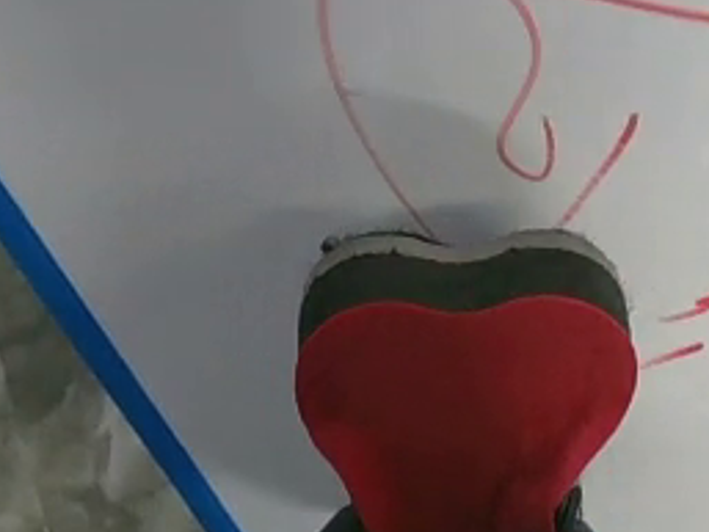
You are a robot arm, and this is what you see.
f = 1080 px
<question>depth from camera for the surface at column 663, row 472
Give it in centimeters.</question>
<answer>about 17.6 centimeters</answer>
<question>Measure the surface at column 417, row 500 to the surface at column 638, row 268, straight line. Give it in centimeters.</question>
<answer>about 6.0 centimeters</answer>
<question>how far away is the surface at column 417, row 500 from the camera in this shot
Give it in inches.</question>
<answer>about 4.9 inches</answer>
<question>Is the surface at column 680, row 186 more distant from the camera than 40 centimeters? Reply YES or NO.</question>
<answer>NO</answer>
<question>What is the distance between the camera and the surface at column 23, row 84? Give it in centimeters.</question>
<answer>about 16.8 centimeters</answer>
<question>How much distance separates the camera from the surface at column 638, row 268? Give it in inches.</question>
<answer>about 6.4 inches</answer>
